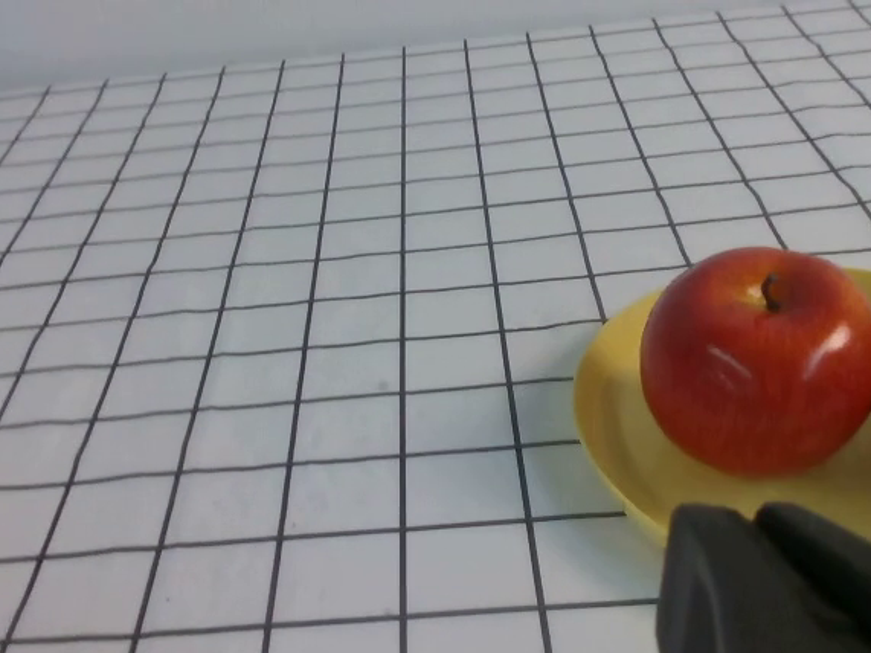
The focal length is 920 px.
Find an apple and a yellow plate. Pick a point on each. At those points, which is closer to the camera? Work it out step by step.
Apple: at (761, 336), depth ~ 29.9 cm
Yellow plate: at (653, 476), depth ~ 35.1 cm
Depths: 29.9 < 35.1
Closer: apple
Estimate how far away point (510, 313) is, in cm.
45.0
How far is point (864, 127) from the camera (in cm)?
54.5
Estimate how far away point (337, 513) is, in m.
0.364
